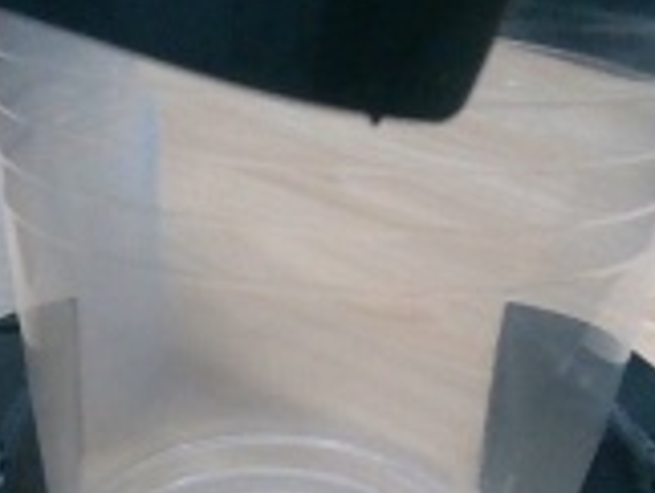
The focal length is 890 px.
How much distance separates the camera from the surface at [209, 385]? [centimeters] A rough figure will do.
I'd say 7 centimeters.

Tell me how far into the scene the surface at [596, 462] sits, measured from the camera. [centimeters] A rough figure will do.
Its depth is about 9 centimeters.

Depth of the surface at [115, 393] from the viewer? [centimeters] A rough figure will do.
Somewhere near 7 centimeters.

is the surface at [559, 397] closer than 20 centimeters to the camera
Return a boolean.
True

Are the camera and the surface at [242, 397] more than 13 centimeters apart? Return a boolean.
False

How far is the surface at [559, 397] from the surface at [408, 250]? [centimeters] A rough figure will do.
Around 2 centimeters.

